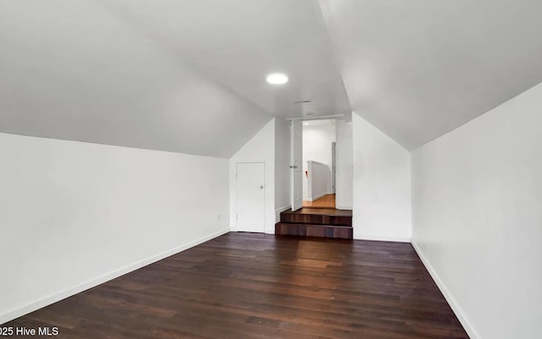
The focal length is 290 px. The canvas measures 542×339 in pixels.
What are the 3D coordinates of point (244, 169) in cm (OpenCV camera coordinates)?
(-53, -1, 580)

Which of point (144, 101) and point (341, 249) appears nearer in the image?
point (144, 101)

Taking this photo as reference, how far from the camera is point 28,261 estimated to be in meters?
2.53

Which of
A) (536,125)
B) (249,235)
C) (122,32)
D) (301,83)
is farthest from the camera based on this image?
(249,235)

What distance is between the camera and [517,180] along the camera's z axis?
53.9 inches

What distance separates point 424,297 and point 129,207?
132 inches

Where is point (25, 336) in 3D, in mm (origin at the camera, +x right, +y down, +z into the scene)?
(-1800, 1222, 2155)

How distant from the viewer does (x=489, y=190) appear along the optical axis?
67.0 inches

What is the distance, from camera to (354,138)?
5.16 m

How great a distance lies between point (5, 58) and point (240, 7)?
1.54 m

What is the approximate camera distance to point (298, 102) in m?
4.50

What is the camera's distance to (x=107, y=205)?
3.25 metres

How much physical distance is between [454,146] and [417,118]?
50cm

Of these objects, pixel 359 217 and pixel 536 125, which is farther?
pixel 359 217

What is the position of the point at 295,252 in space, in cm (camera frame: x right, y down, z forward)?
(36, 122, 428)

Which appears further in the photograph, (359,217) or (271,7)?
(359,217)

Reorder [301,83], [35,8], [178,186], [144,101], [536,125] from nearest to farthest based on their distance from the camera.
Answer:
[536,125] < [35,8] < [144,101] < [301,83] < [178,186]

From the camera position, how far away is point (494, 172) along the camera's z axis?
5.37 feet

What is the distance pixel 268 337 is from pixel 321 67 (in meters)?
2.48

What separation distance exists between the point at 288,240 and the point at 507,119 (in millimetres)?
4041

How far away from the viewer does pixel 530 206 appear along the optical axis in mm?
1266

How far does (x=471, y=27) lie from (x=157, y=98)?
2.78 metres

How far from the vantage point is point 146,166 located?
379cm
